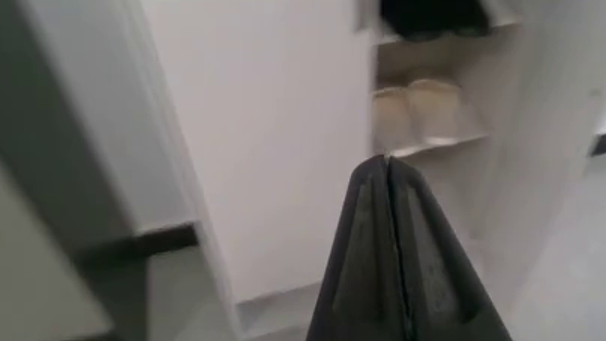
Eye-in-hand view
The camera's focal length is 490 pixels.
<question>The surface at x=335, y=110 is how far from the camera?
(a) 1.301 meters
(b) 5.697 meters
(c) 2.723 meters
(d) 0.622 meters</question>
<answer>(d) 0.622 meters</answer>
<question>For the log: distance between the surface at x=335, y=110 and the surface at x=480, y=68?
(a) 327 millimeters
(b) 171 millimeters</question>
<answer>(a) 327 millimeters</answer>
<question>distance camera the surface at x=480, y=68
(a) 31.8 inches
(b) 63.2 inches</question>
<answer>(a) 31.8 inches</answer>
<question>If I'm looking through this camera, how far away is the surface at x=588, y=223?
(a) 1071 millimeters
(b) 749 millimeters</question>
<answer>(a) 1071 millimeters</answer>
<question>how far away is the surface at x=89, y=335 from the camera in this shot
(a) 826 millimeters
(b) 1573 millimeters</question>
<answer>(a) 826 millimeters</answer>
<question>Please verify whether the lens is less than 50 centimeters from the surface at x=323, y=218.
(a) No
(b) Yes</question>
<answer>(a) No</answer>
